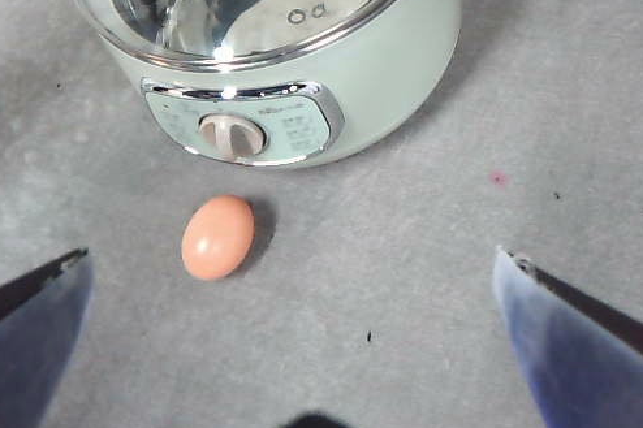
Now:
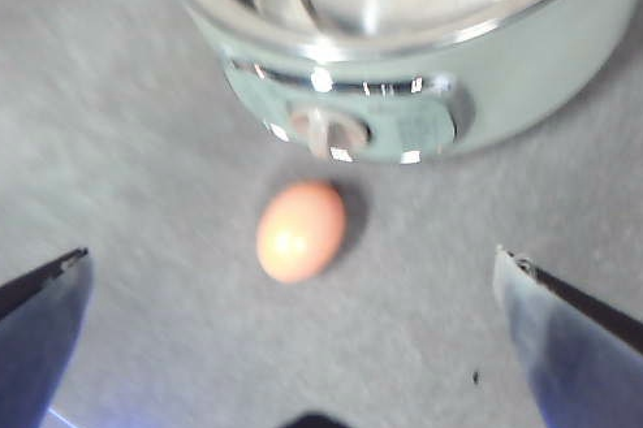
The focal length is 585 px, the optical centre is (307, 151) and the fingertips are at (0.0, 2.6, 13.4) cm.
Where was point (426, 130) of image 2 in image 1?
[306, 127]
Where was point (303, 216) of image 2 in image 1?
[219, 221]
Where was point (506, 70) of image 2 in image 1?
[358, 74]
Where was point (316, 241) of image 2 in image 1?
[231, 241]
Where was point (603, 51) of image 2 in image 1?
[439, 70]
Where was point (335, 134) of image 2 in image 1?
[236, 136]
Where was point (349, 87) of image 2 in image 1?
[243, 94]
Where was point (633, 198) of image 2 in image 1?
[474, 181]
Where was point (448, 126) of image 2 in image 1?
[322, 123]
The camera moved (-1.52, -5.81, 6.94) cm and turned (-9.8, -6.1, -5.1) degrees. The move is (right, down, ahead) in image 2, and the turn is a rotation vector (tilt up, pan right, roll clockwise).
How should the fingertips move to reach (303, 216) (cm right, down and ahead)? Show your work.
Same point in image 1: (219, 221)
Lens distortion: small
Corrected for the turn = (219, 221) rotated by (9.8, 6.1, 5.1) degrees = (281, 115)
Shift in y = 115 − 216 = -101 px
Pixels from centre = 115 − 151 = -36 px
Depth = (focal length × move down − pixels from centre × move ahead) / shift = (585 × (-5.81) − (-36) × 6.94) / (-101) = (-3398.85 − (-249.84)) / (-101) = -3149.01 / (-101) = 31.2 cm
Right of the camera = (x − centre x) × depth / focal length = (303 − 307) × 31.2 / 585 = -0.2 cm
Down from the camera = (y − centre y) × depth / focal length = (216 − 151) × 31.2 / 585 = 3.5 cm
Offset = (right, down, depth) − fingertips = (-0.2, 3.5, 31.2) − (0.0, 2.6, 13.4) = (-0.2, 0.9, 17.8) cm
Between the fingers? no
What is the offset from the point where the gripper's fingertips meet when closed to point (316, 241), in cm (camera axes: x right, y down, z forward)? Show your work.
Same point in image 1: (231, 241)
Lens distortion: small
Corrected for the turn = (231, 241) rotated by (9.8, 6.1, 5.1) degrees = (291, 136)
Shift in y = 136 − 241 = -105 px
Pixels from centre = 136 − 151 = -15 px
Depth = (focal length × move down − pixels from centre × move ahead) / shift = (585 × (-5.81) − (-15) × 6.94) / (-105) = (-3398.85 − (-104.1)) / (-105) = -3294.75 / (-105) = 31.4 cm
Right of the camera = (x − centre x) × depth / focal length = (316 − 307) × 31.4 / 585 = 0.5 cm
Down from the camera = (y − centre y) × depth / focal length = (241 − 151) × 31.4 / 585 = 4.8 cm
Offset = (right, down, depth) − fingertips = (0.5, 4.8, 31.4) − (0.0, 2.6, 13.4) = (0.5, 2.2, 18.0) cm
Between the fingers? no
